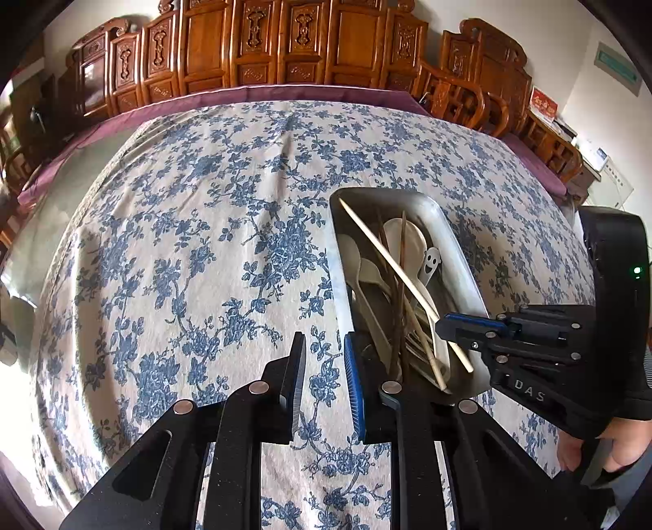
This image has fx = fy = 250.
Looking through the camera, the smiley-face utensil at (431, 261) is about 0.245 m away.
The z-distance from the camera to the blue floral cloth at (204, 245) is 0.252 m.
Measured from the camera, the farther of the point at (197, 398) and the grey metal tray at (452, 257) is the grey metal tray at (452, 257).
The distance from the camera to the point at (250, 305) is 0.223 m.
The point at (267, 357) has a depth from the camera of 0.200 m.
The camera is separated from the point at (264, 325) by 0.214 m.
